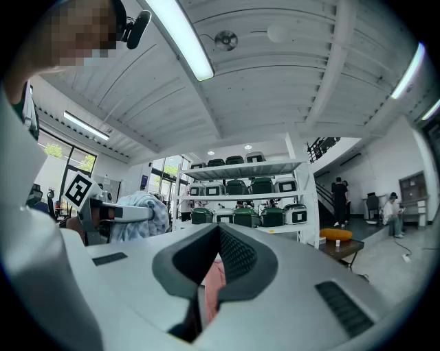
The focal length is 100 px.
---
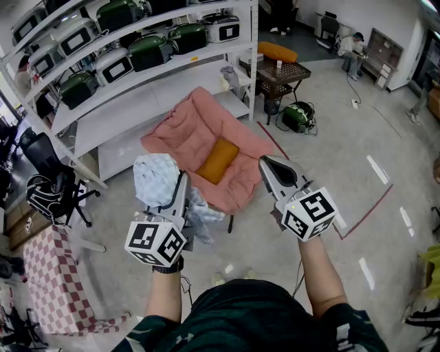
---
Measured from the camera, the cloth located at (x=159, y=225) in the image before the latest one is 0.7 feet away.
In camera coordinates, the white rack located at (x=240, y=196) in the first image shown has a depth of 4.2 feet.
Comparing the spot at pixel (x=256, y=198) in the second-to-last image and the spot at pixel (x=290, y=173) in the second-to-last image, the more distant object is the spot at pixel (x=290, y=173) in the second-to-last image.
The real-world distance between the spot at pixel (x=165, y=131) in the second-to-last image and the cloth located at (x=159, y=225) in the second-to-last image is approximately 8.3 feet.
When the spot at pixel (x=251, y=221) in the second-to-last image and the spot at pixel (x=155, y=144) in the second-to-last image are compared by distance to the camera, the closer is the spot at pixel (x=251, y=221) in the second-to-last image.
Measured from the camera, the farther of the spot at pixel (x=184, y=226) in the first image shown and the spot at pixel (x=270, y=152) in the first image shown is the spot at pixel (x=270, y=152) in the first image shown.
